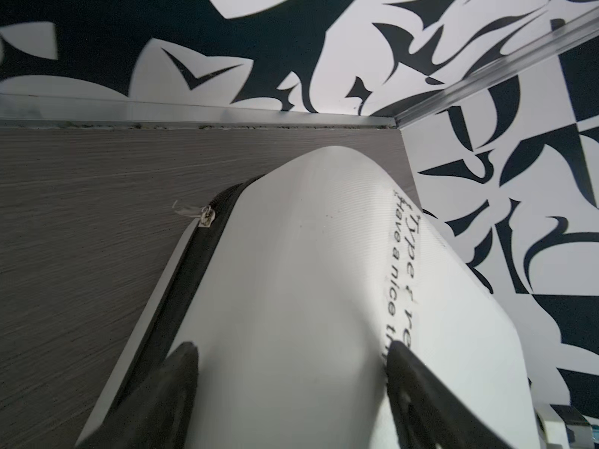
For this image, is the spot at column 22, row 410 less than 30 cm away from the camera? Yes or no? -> Yes
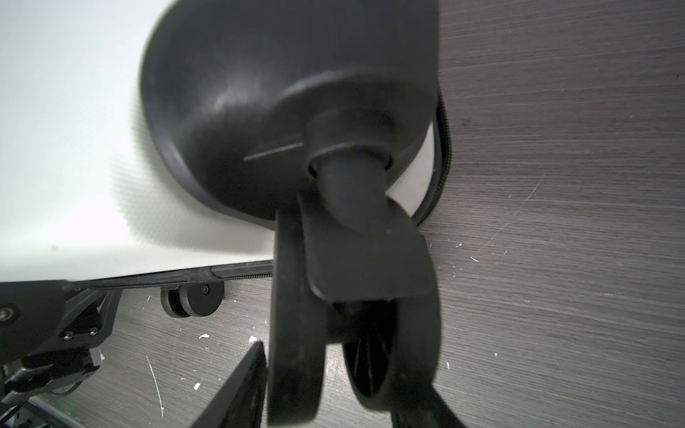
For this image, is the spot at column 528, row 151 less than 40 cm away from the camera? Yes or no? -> Yes
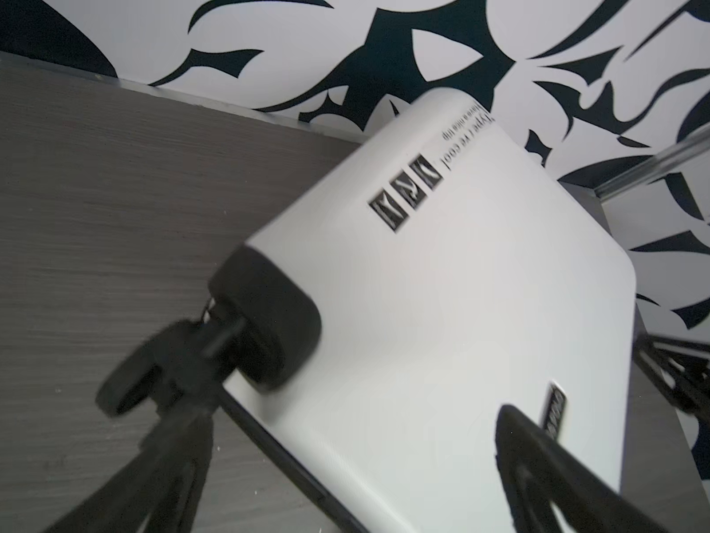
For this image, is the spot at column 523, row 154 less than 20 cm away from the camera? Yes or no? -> No
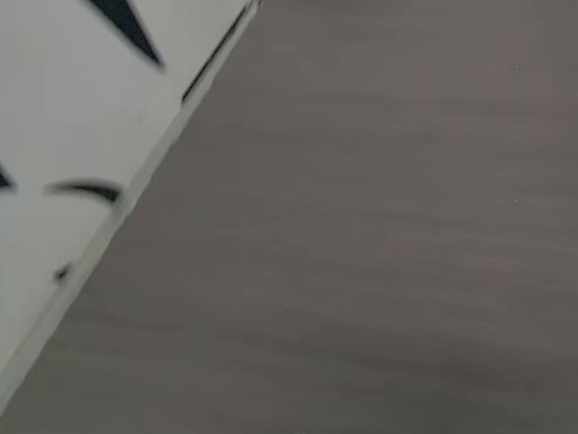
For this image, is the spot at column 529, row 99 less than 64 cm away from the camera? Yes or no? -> Yes
